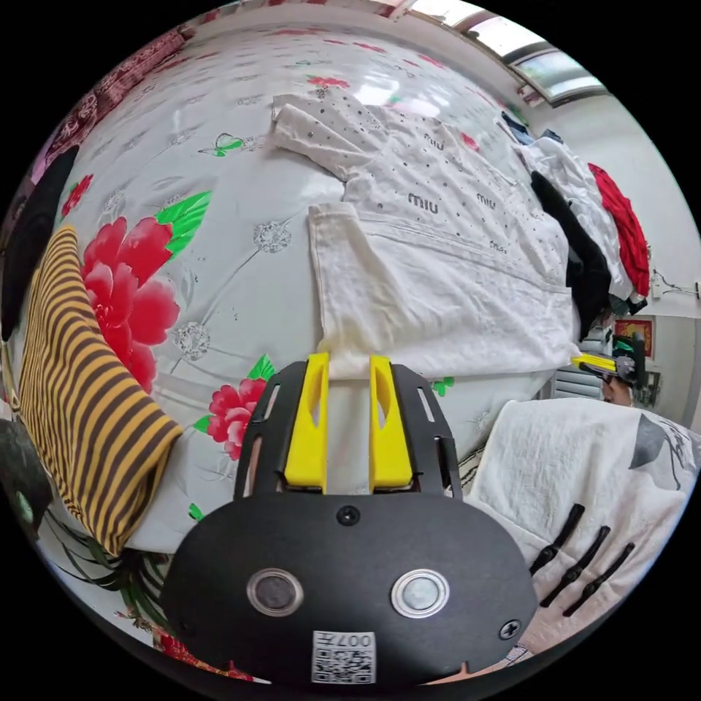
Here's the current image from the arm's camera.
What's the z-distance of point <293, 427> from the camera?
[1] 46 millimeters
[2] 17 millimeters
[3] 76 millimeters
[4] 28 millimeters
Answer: [3]
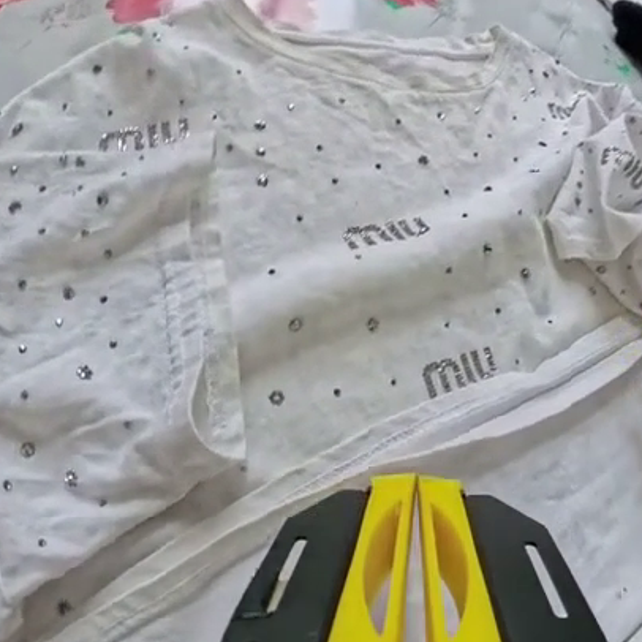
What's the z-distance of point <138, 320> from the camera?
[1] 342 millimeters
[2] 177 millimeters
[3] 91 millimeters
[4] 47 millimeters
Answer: [2]
